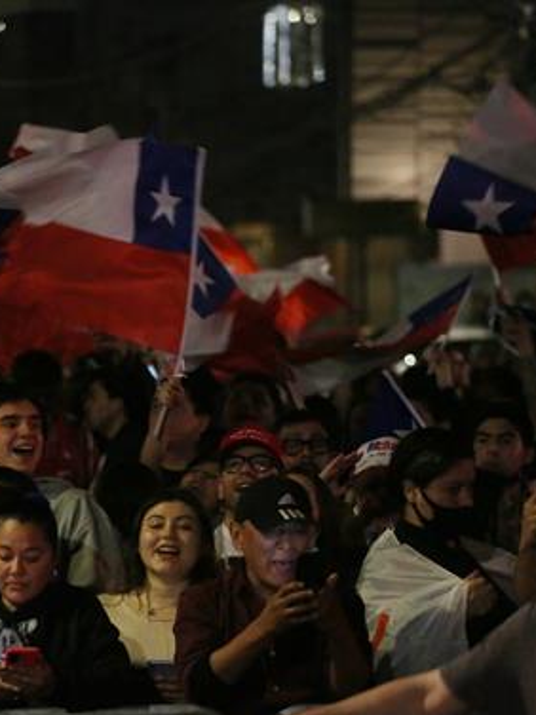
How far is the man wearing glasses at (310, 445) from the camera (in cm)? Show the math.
Edge pixels: (306, 410), (307, 470)
Physical span ~ 25.7 cm
Span in pixels = sqrt((307 - 306)**2 + (470 - 410)**2) = 60 px
Focal length ~ 4260 px
Distance from the camera = focal length * physical span / span in pixels = 4260 * 25.7 / 60 = 1824.7 cm
